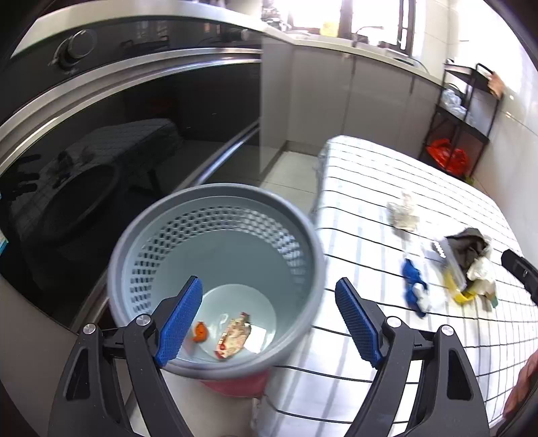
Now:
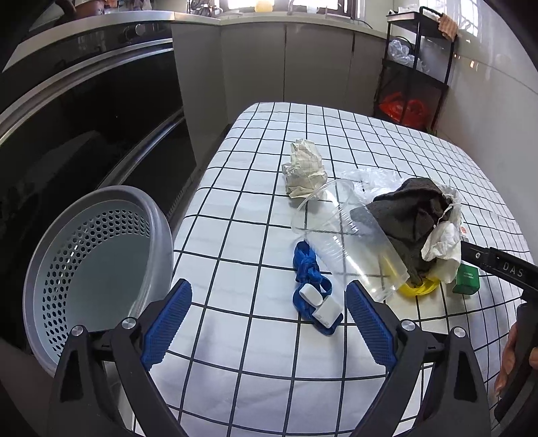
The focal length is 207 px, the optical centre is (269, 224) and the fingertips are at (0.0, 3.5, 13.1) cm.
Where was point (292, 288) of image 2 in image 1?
[404, 288]
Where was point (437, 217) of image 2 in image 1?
[479, 253]
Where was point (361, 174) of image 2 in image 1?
[430, 217]
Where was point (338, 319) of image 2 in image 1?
[427, 308]
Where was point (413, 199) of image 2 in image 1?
[468, 241]
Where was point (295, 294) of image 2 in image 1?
[408, 291]
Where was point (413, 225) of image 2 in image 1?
[465, 257]
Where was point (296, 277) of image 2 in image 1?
[407, 281]
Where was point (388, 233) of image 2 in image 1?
[453, 259]
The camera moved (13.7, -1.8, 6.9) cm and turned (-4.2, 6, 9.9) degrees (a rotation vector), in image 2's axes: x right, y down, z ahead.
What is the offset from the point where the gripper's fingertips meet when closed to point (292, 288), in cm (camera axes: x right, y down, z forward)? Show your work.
Same point in image 1: (404, 288)
Lens distortion: too large to triangulate
Depth ~ 16.8 cm
Right of the camera ~ 2.0 cm
Down from the camera ~ 5.4 cm
From the fingertips = (right, down, depth) - fingertips = (2.0, 5.4, 16.8) - (0.0, 3.5, 13.1) = (2.0, 1.9, 3.7) cm
Between the fingers? no
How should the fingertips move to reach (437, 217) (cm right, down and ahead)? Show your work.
Same point in image 1: (479, 253)
Lens distortion: too large to triangulate
Depth ~ 14.5 cm
Right of the camera ~ 15.7 cm
Down from the camera ~ -0.6 cm
From the fingertips = (right, down, depth) - fingertips = (15.7, -0.6, 14.5) - (0.0, 3.5, 13.1) = (15.7, -4.1, 1.4) cm
Between the fingers? no
